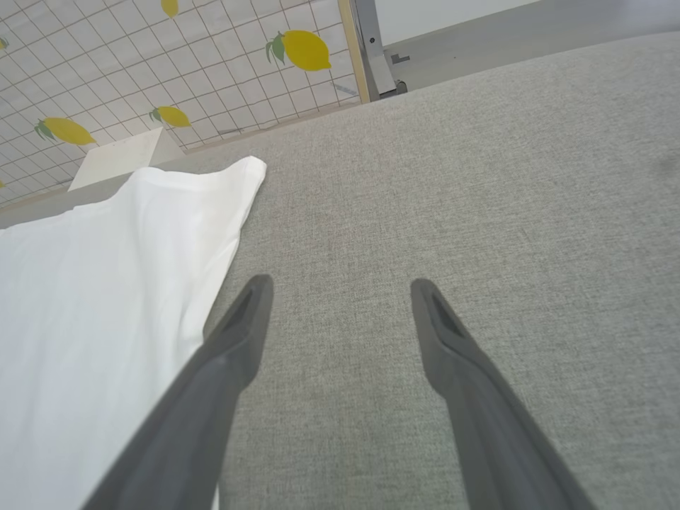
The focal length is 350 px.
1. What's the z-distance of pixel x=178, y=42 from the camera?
About 614 millimetres.
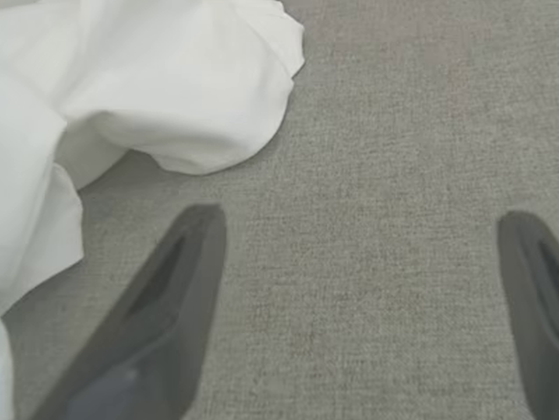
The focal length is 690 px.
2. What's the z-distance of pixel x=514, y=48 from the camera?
About 274 millimetres.
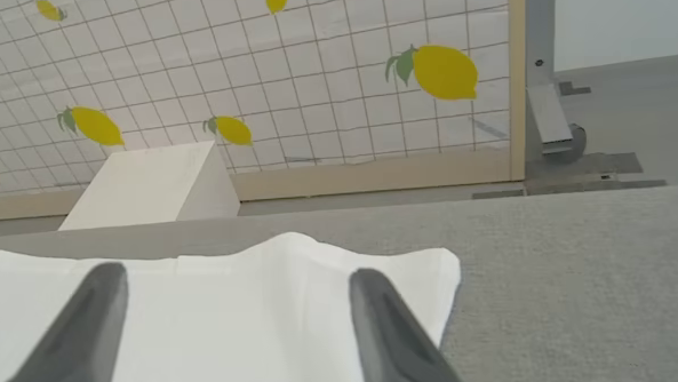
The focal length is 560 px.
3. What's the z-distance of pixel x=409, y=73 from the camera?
About 791 millimetres.
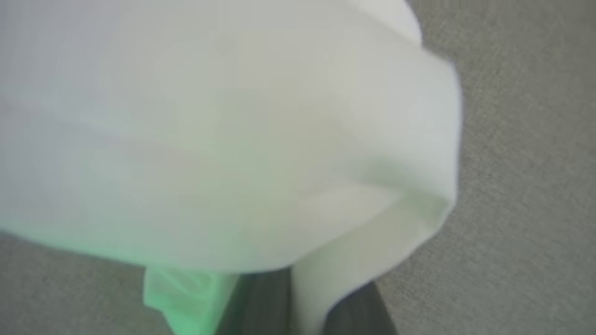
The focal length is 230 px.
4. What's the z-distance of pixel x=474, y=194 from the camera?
About 86 millimetres.
